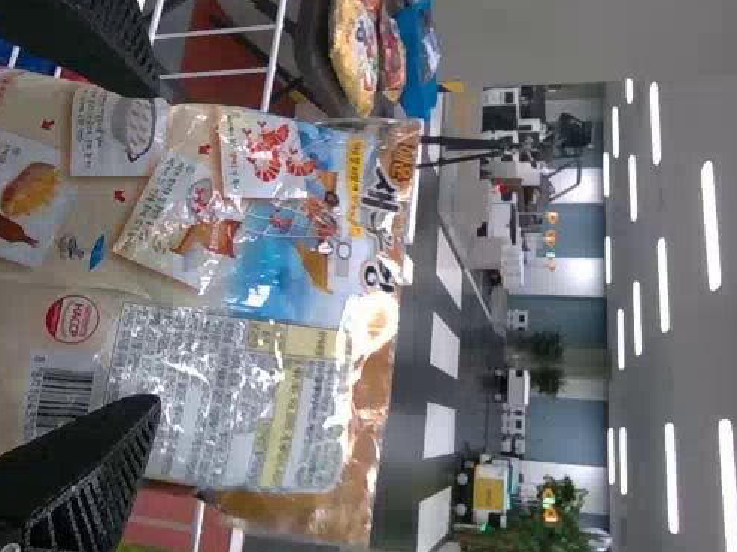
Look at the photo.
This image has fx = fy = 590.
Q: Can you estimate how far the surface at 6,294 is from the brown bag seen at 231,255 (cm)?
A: It's about 6.9cm.
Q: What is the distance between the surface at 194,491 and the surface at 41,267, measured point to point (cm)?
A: approx 8.6cm
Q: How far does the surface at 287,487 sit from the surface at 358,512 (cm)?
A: Around 2.6cm.
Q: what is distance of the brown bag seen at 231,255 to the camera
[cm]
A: Depth: 19.4cm.
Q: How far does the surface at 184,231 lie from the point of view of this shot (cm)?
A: About 19.3cm.
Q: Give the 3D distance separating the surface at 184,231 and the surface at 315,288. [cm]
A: That's roughly 4.6cm.
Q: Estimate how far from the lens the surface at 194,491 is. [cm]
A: About 19.3cm from the camera.
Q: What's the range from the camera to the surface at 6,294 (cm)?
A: Estimated at 18.5cm.
